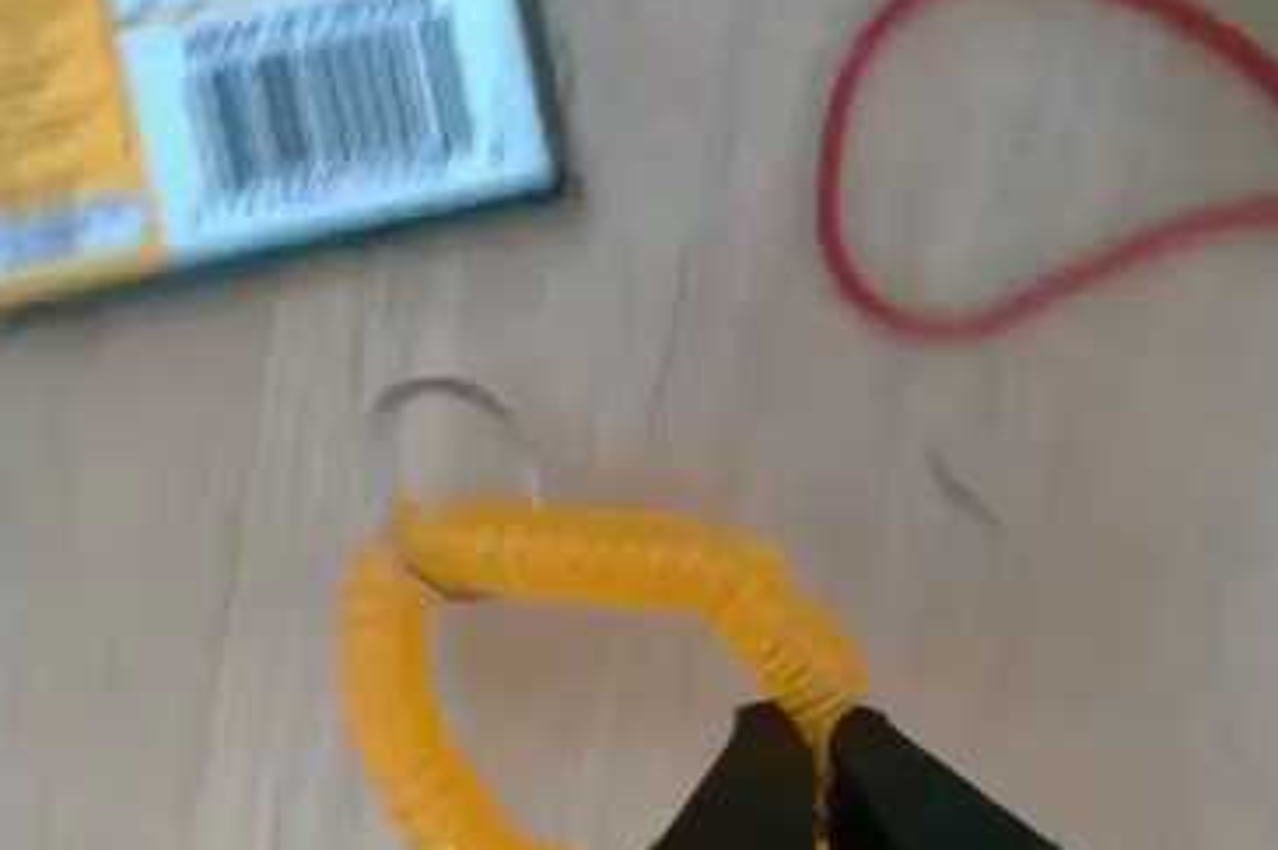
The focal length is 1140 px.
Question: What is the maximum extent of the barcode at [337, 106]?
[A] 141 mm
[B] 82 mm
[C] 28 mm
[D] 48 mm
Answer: C

